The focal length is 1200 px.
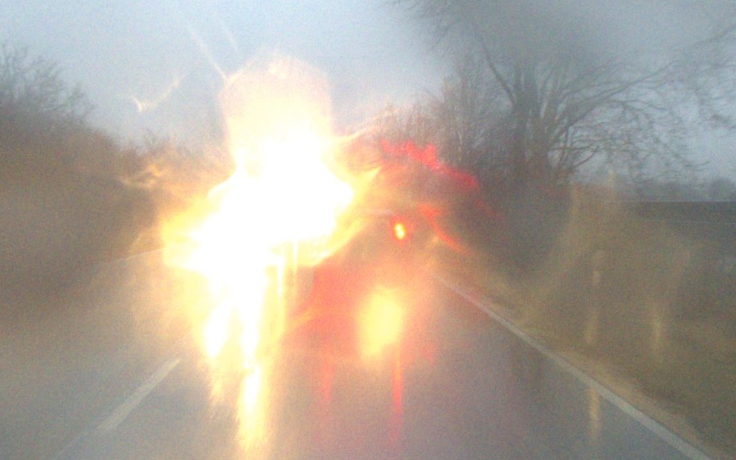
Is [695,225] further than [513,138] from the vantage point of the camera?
No

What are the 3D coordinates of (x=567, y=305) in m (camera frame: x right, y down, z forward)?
(2.29, 0.82, 13.76)

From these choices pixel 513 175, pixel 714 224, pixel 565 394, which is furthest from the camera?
pixel 513 175

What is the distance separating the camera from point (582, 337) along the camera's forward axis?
13822 millimetres

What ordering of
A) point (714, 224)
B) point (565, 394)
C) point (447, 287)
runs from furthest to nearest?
point (714, 224) > point (447, 287) > point (565, 394)

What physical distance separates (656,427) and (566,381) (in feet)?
16.2

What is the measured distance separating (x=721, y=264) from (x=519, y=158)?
15419mm

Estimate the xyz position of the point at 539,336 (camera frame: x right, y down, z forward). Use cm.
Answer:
(208, 123, 1467)

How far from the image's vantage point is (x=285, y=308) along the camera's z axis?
60.2ft

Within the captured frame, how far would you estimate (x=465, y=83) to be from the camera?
59733mm

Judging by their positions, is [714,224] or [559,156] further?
[559,156]

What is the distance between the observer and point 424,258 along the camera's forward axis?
18470mm

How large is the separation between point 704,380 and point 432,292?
26.7ft

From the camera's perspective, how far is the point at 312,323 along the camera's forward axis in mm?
18501

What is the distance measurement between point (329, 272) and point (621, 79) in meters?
15.3

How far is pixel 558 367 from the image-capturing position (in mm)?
13497

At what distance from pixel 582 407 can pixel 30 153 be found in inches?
1206

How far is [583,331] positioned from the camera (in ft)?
45.5

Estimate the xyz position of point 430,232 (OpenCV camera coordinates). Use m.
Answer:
(0.97, 0.04, 18.51)

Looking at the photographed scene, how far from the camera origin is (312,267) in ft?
60.4

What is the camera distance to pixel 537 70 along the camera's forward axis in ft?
100

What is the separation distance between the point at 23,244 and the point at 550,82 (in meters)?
15.7

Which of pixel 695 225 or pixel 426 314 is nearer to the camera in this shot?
pixel 426 314
